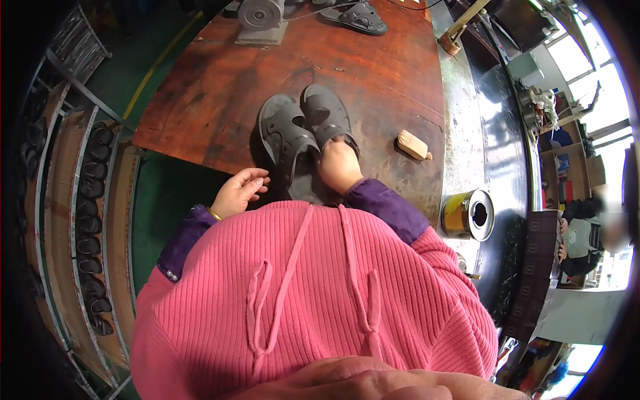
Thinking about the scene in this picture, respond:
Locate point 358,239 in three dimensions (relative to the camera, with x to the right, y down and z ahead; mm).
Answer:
(38, 52, 235)

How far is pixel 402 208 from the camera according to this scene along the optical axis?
343 mm

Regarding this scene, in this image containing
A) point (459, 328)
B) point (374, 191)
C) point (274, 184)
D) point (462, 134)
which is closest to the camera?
point (459, 328)

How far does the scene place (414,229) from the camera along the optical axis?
1.036 feet

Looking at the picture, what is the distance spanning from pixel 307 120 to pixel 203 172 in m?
0.79

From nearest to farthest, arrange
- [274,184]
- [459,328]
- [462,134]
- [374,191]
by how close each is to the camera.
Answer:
[459,328]
[374,191]
[274,184]
[462,134]

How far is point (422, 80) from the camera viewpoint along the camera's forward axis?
0.58 meters

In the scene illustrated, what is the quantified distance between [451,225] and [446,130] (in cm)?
32.0

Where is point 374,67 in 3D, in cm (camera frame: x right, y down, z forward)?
(15.3, -40.3, 54.4)

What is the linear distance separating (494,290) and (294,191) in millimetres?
965

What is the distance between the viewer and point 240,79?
447 mm

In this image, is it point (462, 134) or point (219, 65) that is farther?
point (462, 134)

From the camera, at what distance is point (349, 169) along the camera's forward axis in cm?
37.6

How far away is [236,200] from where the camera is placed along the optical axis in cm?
32.4

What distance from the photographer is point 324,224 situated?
0.837ft

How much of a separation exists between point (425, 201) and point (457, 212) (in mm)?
98

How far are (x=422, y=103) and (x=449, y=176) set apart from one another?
249 mm

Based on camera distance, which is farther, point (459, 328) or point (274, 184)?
point (274, 184)

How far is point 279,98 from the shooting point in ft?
1.31

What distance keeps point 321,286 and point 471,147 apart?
728 mm

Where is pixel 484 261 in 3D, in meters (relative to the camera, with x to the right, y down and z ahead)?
(0.634, 0.266, 0.609)

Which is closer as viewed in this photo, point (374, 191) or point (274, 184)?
point (374, 191)

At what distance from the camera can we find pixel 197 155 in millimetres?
399
